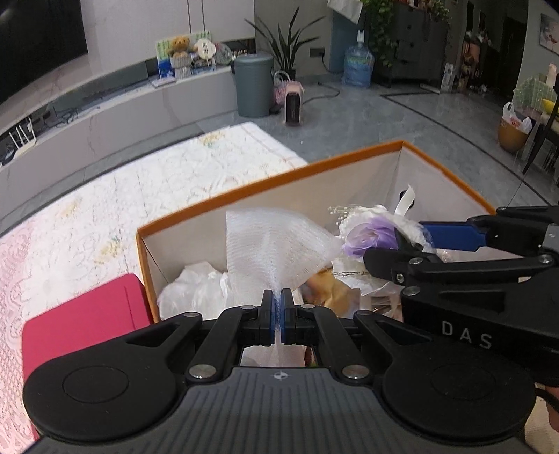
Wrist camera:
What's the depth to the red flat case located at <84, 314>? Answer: Approx. 11.4cm.
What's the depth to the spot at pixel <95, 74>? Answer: Approx. 106.8cm.
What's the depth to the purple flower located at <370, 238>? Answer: Approx. 17.3cm.
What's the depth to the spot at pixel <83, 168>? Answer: Approx. 121.4cm.
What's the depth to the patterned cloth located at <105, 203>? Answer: Approx. 35.8cm.
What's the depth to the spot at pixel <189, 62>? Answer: Approx. 129.1cm.
